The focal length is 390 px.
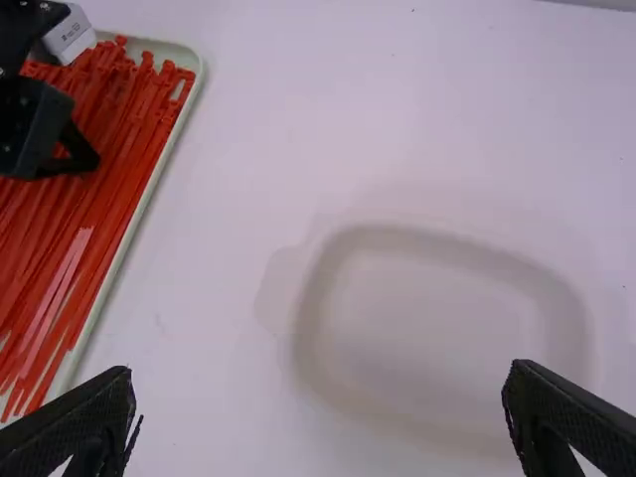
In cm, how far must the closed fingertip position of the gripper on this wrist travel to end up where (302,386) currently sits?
19.9

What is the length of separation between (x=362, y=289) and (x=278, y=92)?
19.8 cm

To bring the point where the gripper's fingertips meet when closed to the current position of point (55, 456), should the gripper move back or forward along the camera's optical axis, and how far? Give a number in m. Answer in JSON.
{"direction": "back", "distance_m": 0.027}

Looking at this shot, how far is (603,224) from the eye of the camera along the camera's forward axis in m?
0.30

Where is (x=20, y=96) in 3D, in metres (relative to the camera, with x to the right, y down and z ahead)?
(-0.189, -0.092, 0.244)

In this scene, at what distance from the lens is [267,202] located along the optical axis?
32.7 centimetres

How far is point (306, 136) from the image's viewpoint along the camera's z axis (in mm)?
343

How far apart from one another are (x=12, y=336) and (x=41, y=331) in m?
0.02

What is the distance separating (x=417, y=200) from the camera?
316 millimetres

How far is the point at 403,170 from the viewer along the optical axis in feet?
1.07

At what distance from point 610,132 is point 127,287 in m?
0.42

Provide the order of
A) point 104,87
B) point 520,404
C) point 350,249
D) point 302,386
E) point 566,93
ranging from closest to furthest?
point 520,404
point 302,386
point 350,249
point 566,93
point 104,87

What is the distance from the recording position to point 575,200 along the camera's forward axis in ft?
1.00

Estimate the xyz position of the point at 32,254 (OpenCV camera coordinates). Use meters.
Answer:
(-0.239, 0.010, 0.322)

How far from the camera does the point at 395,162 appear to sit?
328 mm

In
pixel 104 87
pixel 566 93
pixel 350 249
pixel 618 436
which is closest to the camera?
pixel 618 436

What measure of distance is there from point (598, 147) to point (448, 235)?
0.15 m

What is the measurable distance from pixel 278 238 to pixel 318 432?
0.15 metres

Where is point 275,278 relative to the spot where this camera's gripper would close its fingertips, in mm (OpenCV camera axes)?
(-30, -11, 170)

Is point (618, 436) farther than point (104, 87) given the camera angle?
No

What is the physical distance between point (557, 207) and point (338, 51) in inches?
9.38

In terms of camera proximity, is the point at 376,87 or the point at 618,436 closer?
the point at 618,436

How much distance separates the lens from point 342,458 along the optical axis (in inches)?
10.41

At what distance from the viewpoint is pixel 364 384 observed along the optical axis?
277 mm

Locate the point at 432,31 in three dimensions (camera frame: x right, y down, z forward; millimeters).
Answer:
(108, -201, 366)

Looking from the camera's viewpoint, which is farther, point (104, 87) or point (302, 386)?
point (104, 87)

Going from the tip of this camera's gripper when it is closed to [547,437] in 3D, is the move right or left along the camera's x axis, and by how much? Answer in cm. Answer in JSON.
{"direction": "right", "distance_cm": 4.8}
